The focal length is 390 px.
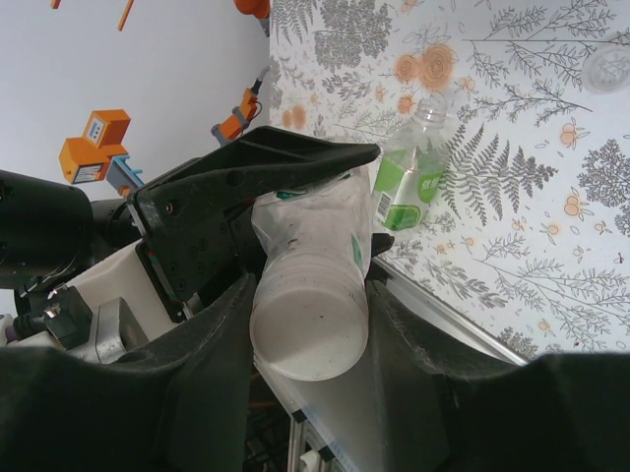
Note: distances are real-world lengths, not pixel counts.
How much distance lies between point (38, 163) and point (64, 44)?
18.5cm

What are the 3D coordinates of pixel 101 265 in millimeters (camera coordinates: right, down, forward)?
(-99, 15, 177)

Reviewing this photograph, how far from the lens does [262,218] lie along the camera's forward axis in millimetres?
185

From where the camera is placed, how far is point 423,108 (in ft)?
1.407

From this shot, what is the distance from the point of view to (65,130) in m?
0.607

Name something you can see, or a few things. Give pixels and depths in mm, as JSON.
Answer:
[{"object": "pale round cap", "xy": [603, 68], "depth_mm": 285}]

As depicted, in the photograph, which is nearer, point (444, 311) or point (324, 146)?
point (324, 146)

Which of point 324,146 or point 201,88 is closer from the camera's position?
point 324,146

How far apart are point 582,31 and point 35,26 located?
0.659 meters

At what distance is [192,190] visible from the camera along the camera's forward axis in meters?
0.175

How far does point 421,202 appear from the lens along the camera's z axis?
42.6 centimetres

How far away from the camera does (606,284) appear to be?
12.42 inches

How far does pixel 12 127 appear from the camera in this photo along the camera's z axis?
568 millimetres

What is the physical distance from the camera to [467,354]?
0.076 m

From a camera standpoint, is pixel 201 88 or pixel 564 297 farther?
pixel 201 88

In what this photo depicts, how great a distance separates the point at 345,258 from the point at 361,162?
0.080 metres

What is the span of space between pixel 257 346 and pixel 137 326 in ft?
0.271

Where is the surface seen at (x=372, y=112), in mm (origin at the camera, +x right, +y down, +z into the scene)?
(72, -157, 497)
